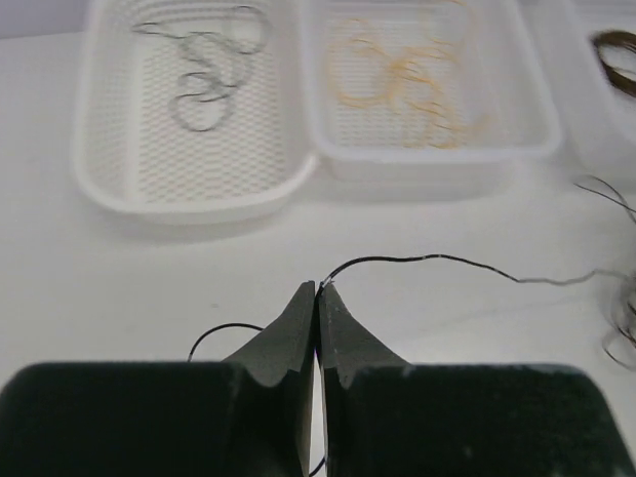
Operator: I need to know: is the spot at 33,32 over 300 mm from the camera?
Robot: Yes
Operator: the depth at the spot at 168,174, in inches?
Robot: 18.8 in
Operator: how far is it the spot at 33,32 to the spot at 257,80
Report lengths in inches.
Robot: 12.4 in
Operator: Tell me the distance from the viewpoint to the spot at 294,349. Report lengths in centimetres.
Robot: 8.5 cm
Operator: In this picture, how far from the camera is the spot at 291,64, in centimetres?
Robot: 51.9 cm
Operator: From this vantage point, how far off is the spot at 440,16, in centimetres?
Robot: 59.6 cm
